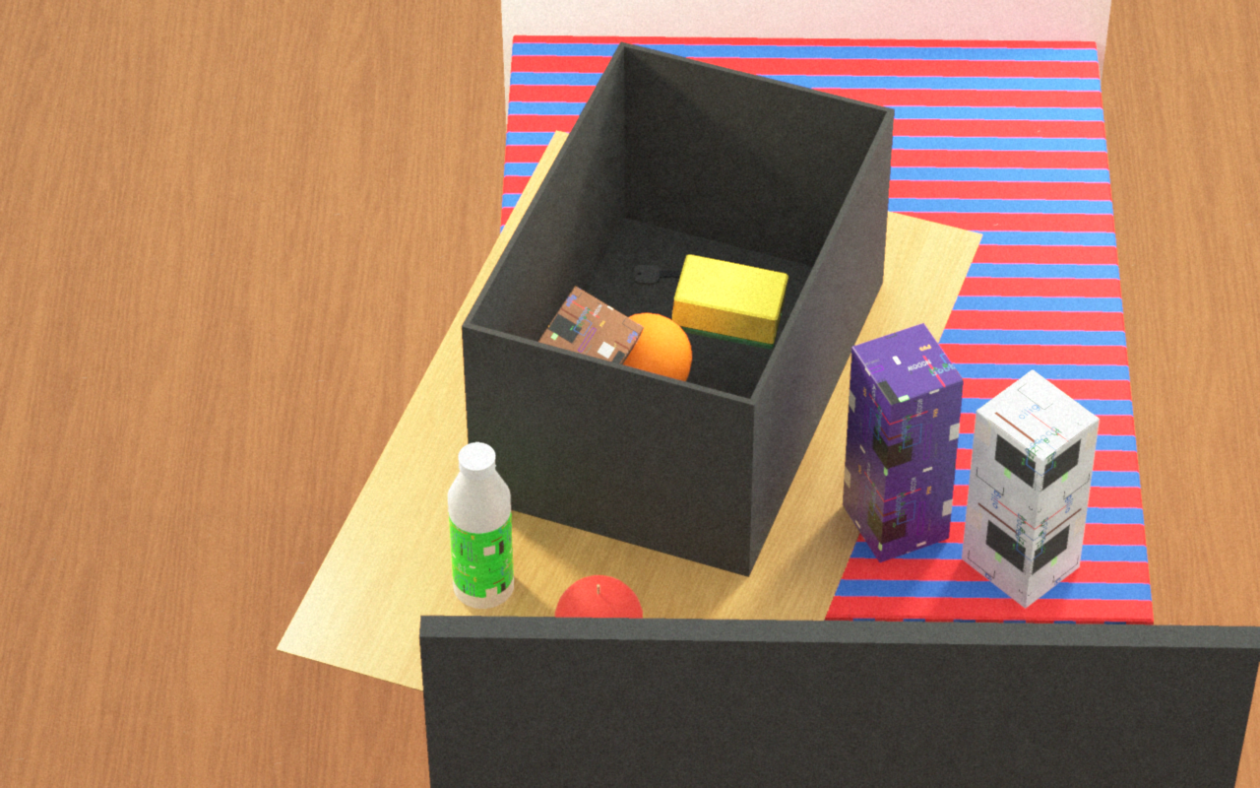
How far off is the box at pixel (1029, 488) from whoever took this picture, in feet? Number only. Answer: 9.9
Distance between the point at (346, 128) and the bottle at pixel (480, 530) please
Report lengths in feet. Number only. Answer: 5.4
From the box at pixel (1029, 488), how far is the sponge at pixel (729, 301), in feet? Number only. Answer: 1.1
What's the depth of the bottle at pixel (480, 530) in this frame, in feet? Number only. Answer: 9.9
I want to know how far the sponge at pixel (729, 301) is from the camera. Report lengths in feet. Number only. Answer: 10.4
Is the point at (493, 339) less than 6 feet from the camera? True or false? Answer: false
